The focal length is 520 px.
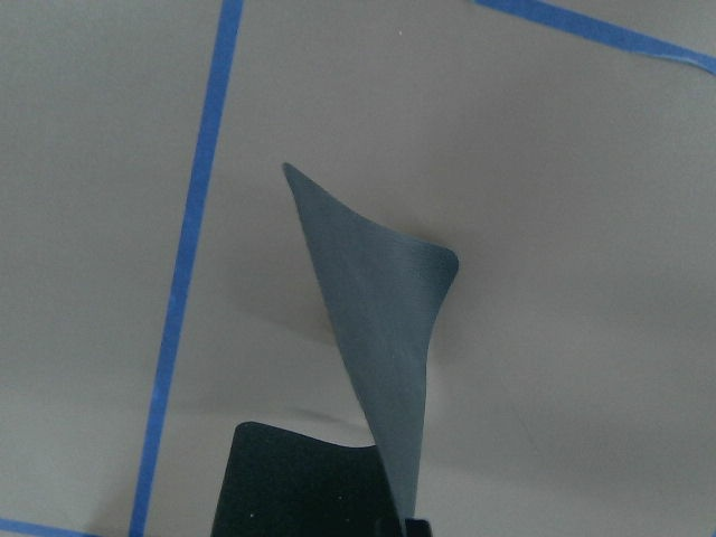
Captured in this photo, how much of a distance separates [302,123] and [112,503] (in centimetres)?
27.5

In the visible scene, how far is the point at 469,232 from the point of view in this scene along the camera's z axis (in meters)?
0.284

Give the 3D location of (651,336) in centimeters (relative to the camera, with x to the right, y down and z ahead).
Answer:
(17.2, 4.1, 30.2)

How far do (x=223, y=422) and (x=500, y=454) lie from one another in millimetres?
176

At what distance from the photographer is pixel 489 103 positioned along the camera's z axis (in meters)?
0.264

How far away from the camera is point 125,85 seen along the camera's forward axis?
26.0cm

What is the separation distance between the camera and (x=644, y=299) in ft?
0.970

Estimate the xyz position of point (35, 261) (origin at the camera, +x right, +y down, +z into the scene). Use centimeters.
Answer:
(-18.0, -0.3, 28.7)

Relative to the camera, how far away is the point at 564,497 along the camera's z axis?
0.336 meters

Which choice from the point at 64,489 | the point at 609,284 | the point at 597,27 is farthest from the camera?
the point at 64,489

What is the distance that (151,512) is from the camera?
0.339 metres

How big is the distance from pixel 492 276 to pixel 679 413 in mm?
152

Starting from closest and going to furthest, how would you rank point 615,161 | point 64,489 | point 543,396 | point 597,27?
point 597,27 → point 615,161 → point 543,396 → point 64,489

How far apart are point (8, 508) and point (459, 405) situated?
304mm

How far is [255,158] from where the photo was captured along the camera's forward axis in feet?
0.890

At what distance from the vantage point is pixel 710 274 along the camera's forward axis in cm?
29.2

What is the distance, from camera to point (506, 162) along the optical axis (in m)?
0.272

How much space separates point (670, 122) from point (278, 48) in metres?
0.205

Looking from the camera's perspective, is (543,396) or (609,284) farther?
(543,396)

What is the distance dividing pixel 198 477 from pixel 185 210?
174 millimetres

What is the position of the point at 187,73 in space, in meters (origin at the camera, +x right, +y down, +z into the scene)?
(-0.086, -0.097, 0.258)

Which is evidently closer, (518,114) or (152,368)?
(518,114)

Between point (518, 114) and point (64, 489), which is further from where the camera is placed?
point (64, 489)
